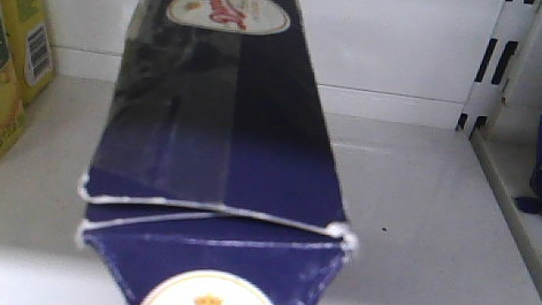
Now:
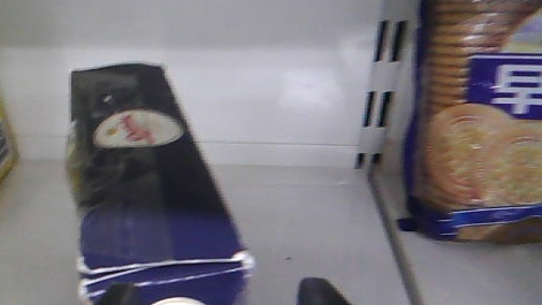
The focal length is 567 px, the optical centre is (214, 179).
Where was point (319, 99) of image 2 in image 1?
[427, 41]
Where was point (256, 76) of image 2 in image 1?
[355, 3]
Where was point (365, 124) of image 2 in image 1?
[476, 79]
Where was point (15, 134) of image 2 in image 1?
[57, 44]
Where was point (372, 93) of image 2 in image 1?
[493, 41]
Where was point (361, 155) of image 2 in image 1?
[464, 117]
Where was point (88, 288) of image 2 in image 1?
moved
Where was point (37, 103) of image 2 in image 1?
[87, 9]
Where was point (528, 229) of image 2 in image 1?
out of view
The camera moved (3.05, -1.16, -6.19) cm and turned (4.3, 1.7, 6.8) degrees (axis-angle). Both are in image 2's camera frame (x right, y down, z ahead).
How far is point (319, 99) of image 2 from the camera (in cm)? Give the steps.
In image 1: (427, 41)
Lens distortion: small
Corrected for the turn = (427, 41) rotated by (-4.3, -1.7, -6.8) degrees = (390, 64)
Disparity in x = 390 - 319 = 71 px
Pixels from centre = 390 - 214 = 176 px
Depth = (focal length · move right - pixels from centre · move ahead) / disparity = (567 · 3.05 - 176 · (-6.19)) / 71 = (1729.35 - (-1089.44)) / 71 = 2818.79 / 71 = 39.7 cm
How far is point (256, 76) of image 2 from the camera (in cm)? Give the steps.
In image 1: (355, 3)
Lens distortion: small
Corrected for the turn = (355, 3) rotated by (-4.3, -1.7, -6.8) degrees = (316, 36)
Disparity in x = 316 - 256 = 60 px
Pixels from centre = 316 - 214 = 102 px
Depth = (focal length · move right - pixels from centre · move ahead) / disparity = (567 · 3.05 - 102 · (-6.19)) / 60 = (1729.35 - (-631.38)) / 60 = 2360.73 / 60 = 39.3 cm
